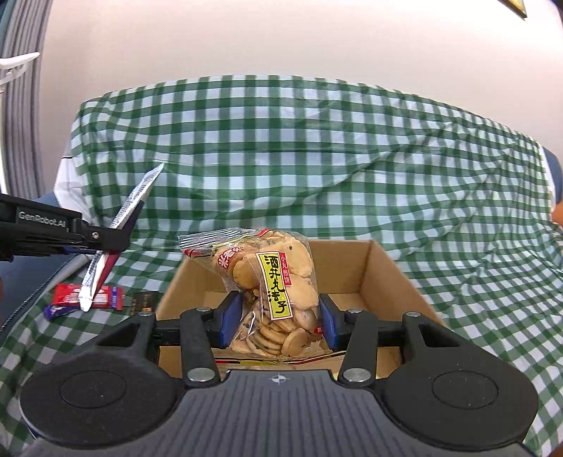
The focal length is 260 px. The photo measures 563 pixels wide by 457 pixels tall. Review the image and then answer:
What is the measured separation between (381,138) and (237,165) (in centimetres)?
37.3

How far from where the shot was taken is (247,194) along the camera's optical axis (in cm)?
60.8

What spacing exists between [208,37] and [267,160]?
0.462 metres

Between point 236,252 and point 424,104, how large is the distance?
0.772 m

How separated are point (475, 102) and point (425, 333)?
3.459 ft

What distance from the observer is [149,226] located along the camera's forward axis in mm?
615

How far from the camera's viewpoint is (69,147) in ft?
1.643

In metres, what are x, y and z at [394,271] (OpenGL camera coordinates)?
(0.154, -0.057, -0.332)

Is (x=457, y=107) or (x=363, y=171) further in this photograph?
(x=457, y=107)

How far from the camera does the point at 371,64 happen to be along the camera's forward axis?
0.671m

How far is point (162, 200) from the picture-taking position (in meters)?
0.587

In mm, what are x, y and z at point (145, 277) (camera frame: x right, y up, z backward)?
(-278, -99, -485)

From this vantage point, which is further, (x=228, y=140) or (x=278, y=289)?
(x=228, y=140)

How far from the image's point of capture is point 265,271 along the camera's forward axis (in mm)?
127

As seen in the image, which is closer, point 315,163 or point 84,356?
point 84,356

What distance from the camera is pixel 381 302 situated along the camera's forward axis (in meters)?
0.362

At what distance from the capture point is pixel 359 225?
0.620 meters

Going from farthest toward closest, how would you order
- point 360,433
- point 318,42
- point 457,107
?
point 457,107 > point 318,42 > point 360,433

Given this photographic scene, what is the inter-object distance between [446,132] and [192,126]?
711 millimetres

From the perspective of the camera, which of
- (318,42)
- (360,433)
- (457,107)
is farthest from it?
(457,107)

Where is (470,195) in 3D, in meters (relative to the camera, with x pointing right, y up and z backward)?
(0.553, 0.101, -0.624)

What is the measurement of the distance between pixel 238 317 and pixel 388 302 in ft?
0.953

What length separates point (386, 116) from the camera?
0.626 meters
